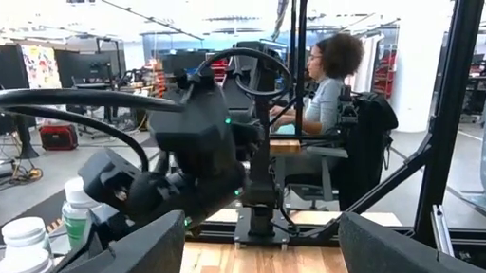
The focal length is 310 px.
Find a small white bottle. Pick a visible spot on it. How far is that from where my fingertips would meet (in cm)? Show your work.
Where the fingertips would meet: at (268, 226), depth ≈ 11.0 cm
Small white bottle: at (24, 231), depth ≈ 27.7 cm
Ahead = object depth - fingertip depth = 27.7 - 11.0 = 16.7 cm
Right of the fingertips ≈ -20.7 cm
Down from the fingertips ≈ 3.4 cm
Straight-line distance = √(ahead² + right² + down²) = √(16.7² + (-20.7)² + 3.4²) = 26.8 cm
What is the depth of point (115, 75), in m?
5.404
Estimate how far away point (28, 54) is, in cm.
505.5
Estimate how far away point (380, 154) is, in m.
1.682
